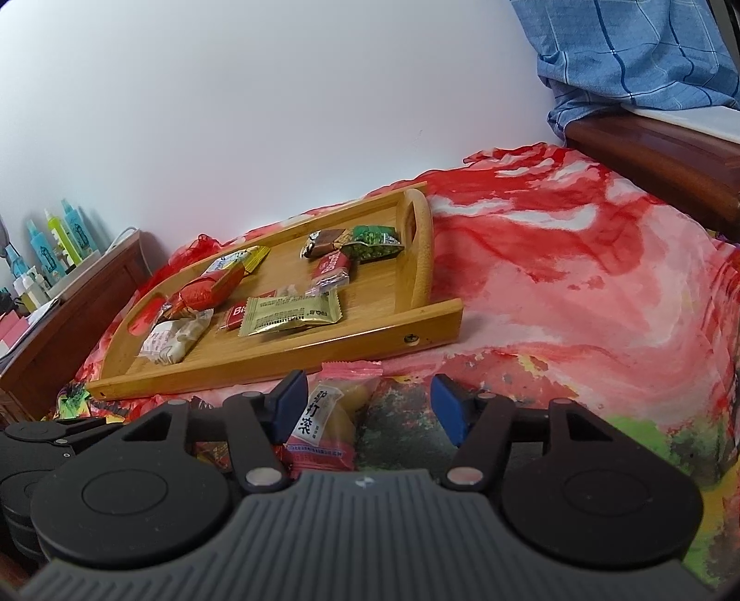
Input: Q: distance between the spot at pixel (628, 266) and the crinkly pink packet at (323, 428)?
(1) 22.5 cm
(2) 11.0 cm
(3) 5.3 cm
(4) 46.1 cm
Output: (1) 22.5 cm
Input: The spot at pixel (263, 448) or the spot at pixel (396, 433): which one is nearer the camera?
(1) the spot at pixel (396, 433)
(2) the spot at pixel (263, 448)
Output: (2) the spot at pixel (263, 448)
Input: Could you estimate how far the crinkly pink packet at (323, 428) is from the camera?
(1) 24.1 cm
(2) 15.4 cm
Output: (2) 15.4 cm
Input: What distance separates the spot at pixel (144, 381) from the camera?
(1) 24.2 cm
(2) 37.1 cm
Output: (1) 24.2 cm
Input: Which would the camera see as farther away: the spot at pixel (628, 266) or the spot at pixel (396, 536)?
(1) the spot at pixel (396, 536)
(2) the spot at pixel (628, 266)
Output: (2) the spot at pixel (628, 266)
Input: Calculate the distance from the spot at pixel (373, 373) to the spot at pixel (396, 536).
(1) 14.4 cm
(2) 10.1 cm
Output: (1) 14.4 cm
